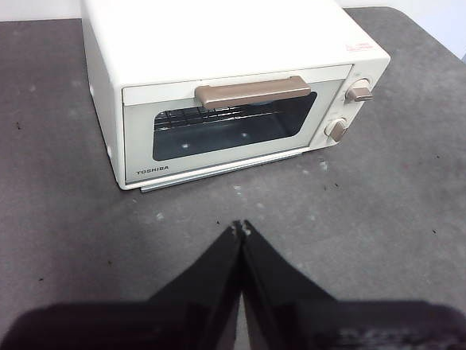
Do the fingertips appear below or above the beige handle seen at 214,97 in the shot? In the shot, the fingertips are below the beige handle seen at 214,97.
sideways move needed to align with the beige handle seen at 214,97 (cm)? Estimate: 2.8 cm left.
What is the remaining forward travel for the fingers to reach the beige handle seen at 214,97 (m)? The beige handle seen at 214,97: 0.268 m.
